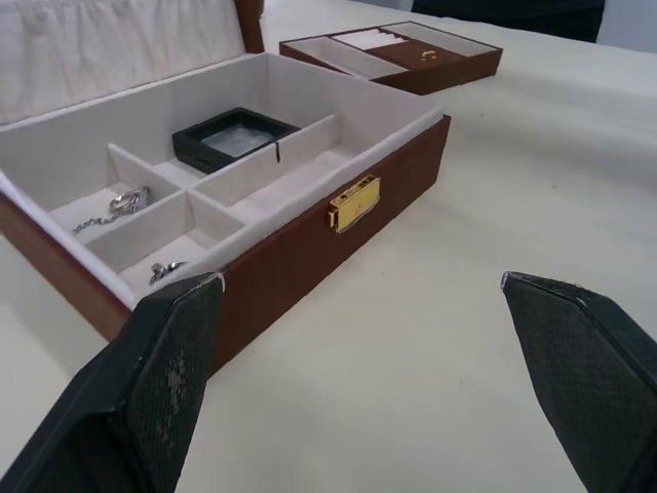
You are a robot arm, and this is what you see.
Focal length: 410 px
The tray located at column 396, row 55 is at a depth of 42.7 centimeters.
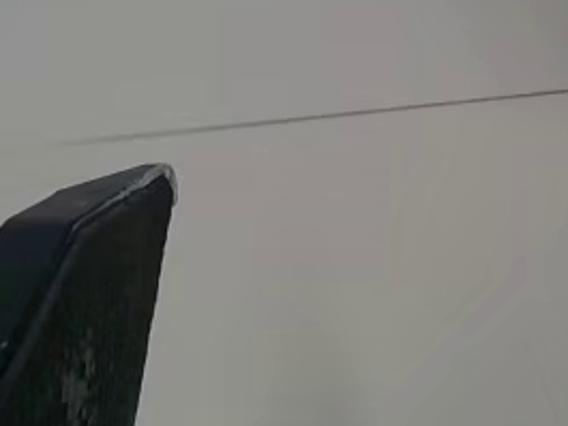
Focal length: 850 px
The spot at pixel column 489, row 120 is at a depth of 28.4 centimeters.
